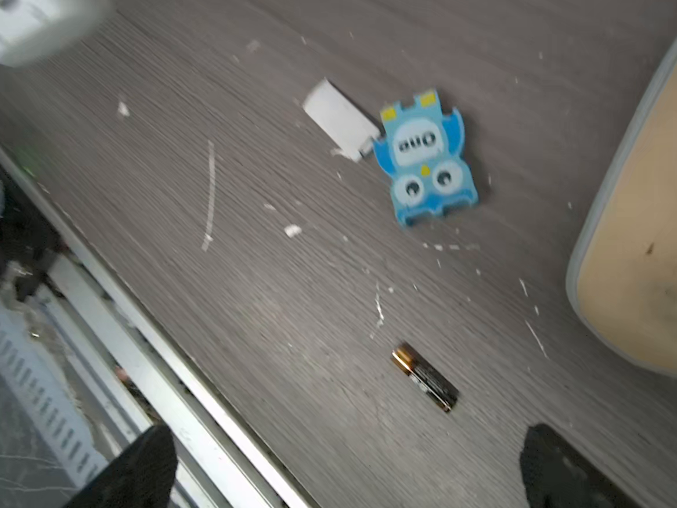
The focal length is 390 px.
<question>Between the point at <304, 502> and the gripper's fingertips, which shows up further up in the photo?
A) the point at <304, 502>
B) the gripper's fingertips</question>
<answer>B</answer>
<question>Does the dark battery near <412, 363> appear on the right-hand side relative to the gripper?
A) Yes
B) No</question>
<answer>A</answer>
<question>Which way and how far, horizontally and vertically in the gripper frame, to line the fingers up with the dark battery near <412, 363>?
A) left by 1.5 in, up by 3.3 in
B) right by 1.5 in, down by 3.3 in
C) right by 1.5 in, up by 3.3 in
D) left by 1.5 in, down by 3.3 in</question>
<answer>B</answer>
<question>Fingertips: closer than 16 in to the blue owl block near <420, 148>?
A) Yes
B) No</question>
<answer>A</answer>
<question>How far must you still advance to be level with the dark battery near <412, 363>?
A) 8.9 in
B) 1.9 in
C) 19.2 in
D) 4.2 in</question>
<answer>D</answer>
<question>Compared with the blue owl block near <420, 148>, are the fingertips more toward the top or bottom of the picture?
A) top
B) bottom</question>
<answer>B</answer>
